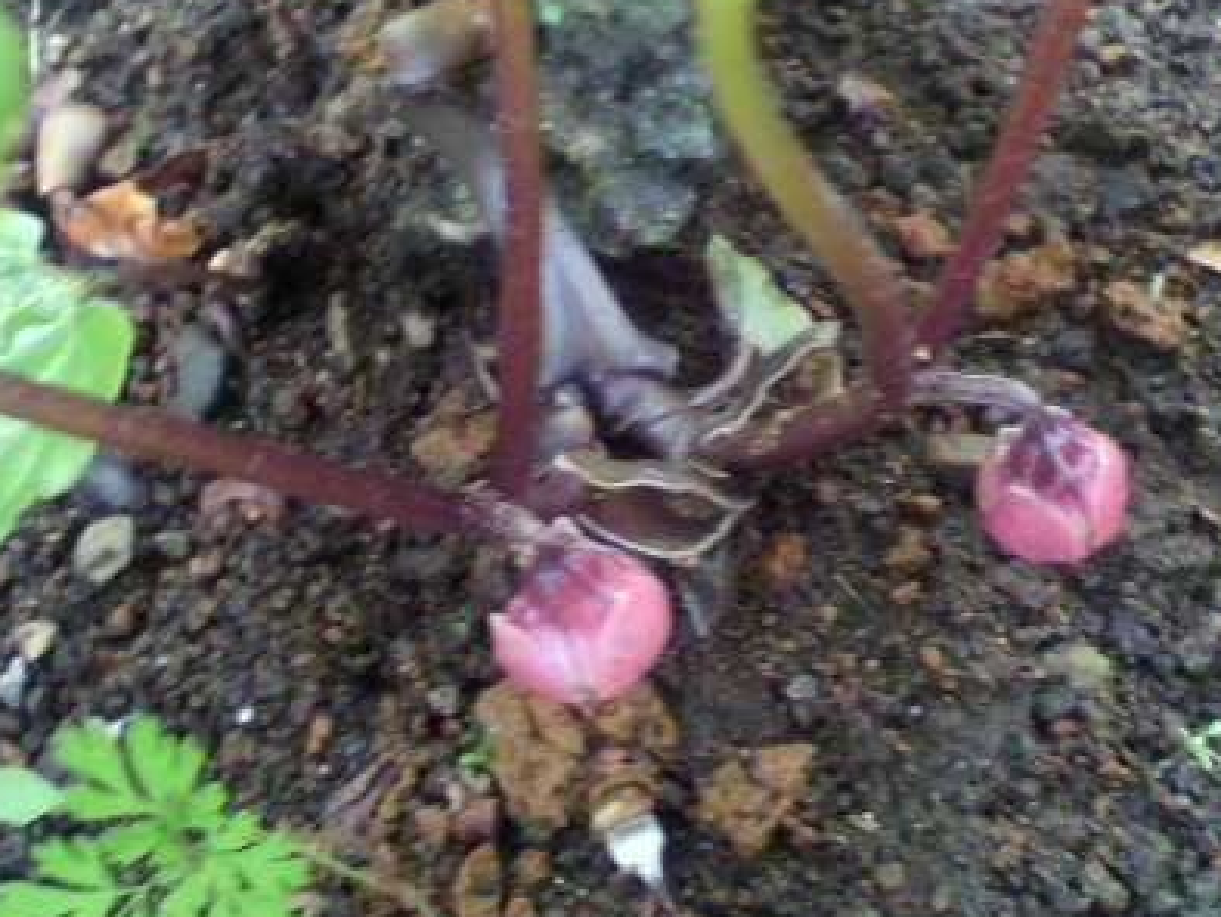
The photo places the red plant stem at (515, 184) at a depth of 10.1 inches.
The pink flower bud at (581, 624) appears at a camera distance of 10.1 inches.
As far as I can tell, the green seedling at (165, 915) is 10.0 inches from the camera.
